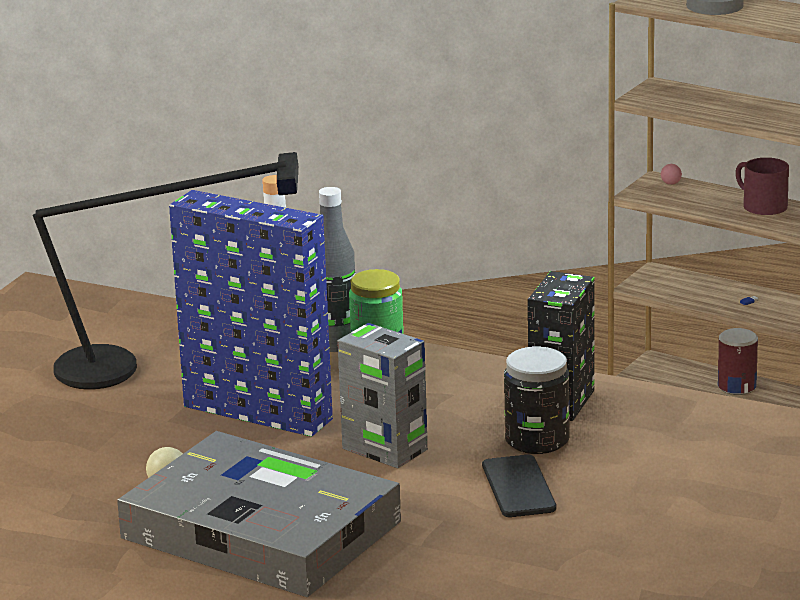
Please report the distance between the lens and the box at (260, 512).
Answer: roughly 3.19m
Depth estimate for point (533, 378), please.
Answer: roughly 3.37m
Find the distance between the box at (260, 512) and the jar at (536, 400).
Answer: roughly 0.41m
Depth reading at the jar at (536, 400)?
Answer: roughly 3.38m
Measured from the camera, is point (79, 289) farther than the phone at (519, 486)?
Answer: yes
What is the distance between point (263, 288) and point (533, 378), measured point to point?
Answer: roughly 0.37m
Which is more close to camera, point (372, 254) or point (122, 504)?
Answer: point (122, 504)
Guess how far point (287, 324) is from the lens.
Answer: roughly 3.42m
